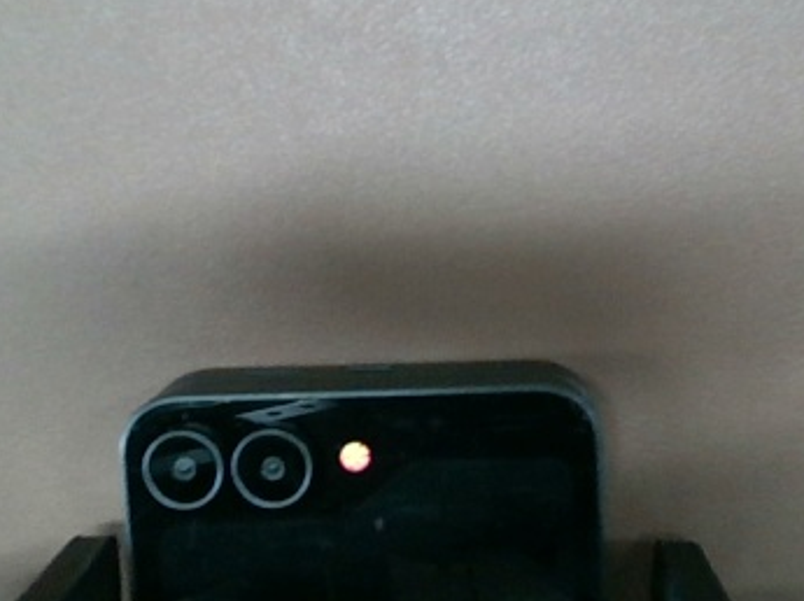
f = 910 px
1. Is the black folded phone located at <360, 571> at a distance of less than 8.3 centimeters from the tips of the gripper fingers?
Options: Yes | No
Yes
